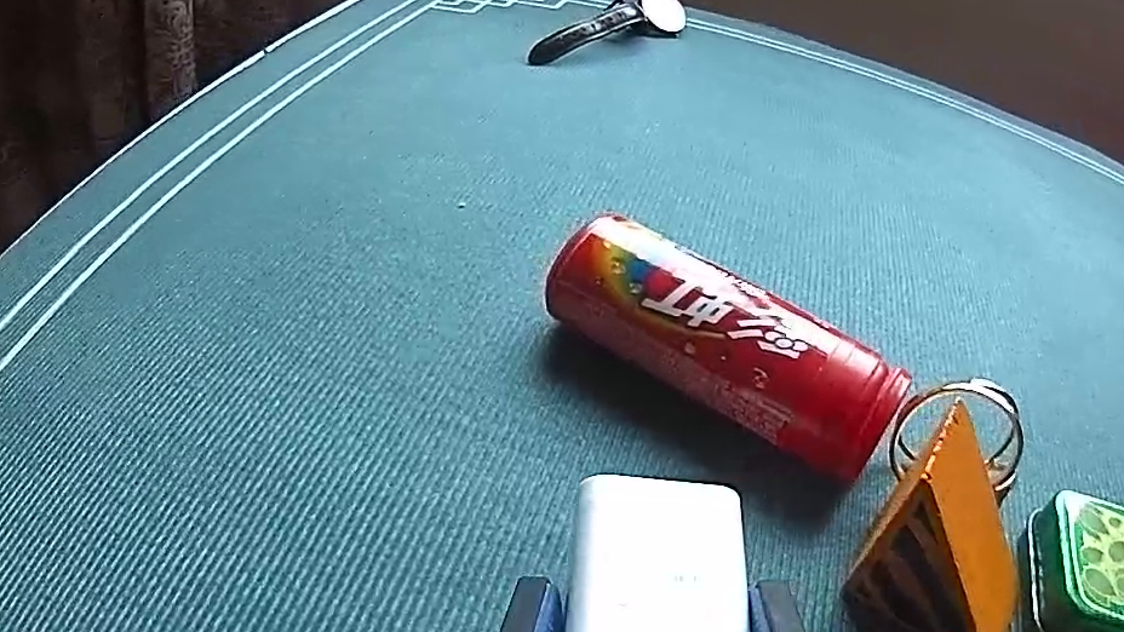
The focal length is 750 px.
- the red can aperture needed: 31 mm
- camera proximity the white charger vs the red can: The white charger
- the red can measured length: 88 mm
